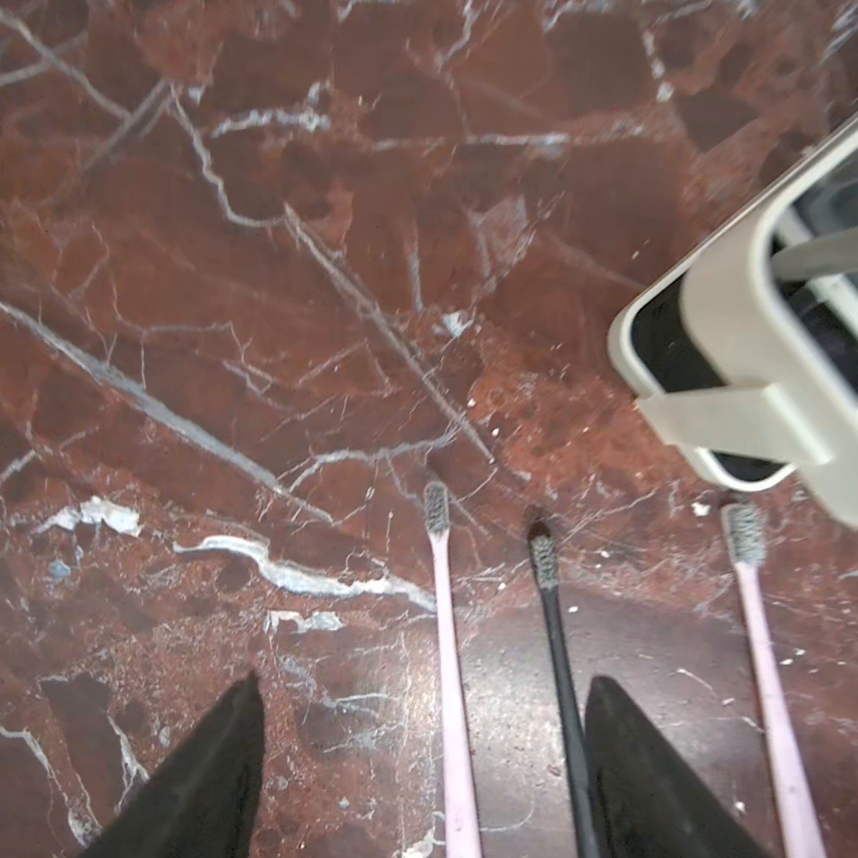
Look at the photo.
### Determine if the pink toothbrush near (461, 818) is positioned left of the end effector. Reply YES or NO.
NO

### I need the approach-axis distance from the fingertips to the pink toothbrush near (461, 818).
5.9 cm

### camera view, up or down, to get the fingers pointed at the pink toothbrush near (461, 818)
down

